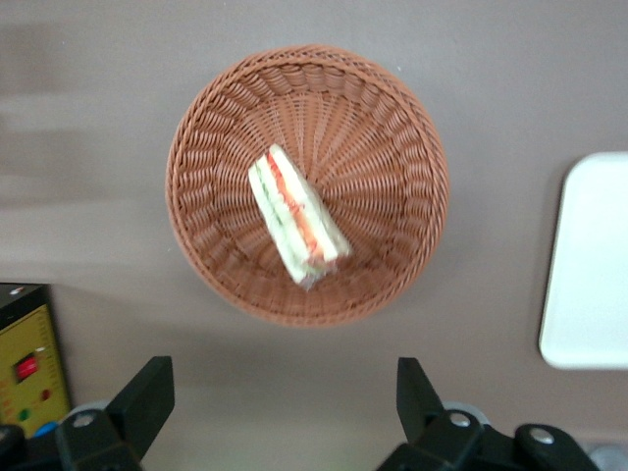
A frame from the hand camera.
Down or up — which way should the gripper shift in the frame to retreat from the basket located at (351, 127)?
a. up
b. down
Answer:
b. down
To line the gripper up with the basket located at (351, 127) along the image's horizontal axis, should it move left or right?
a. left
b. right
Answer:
b. right
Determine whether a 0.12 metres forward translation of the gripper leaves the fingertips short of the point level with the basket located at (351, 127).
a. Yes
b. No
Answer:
a. Yes
